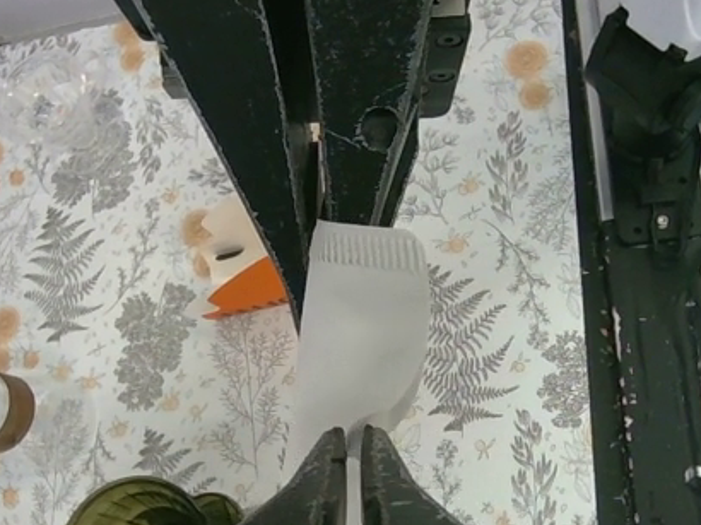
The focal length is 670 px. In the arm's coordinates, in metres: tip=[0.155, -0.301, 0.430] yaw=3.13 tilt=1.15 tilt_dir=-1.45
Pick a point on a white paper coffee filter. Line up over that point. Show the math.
White paper coffee filter: at (361, 339)
Spot straight below the gripper: (505, 514)
Offset right in the image ≈ 0.003 m
Offset up in the image ≈ 0.023 m
Image right, in the arm's axes = (cos(yaw), sin(yaw)) = (cos(3.13), sin(3.13)) = (-1.000, 0.012)
Image up, in the arm's axes = (-sin(yaw), cos(yaw)) = (-0.012, -1.000)
Move = offset right · image right + offset up · image up = 0.003 · (-1.000, 0.012) + 0.023 · (-0.012, -1.000) = (-0.003, -0.023) m
Target = tip + move = (0.155, -0.301) + (-0.003, -0.023) = (0.152, -0.324) m
Length of the move = √((-0.003)² + (-0.023)²) = 0.023 m
Lined up before the move (within 0.02 m)? 0.023 ≥ 0.02, so no
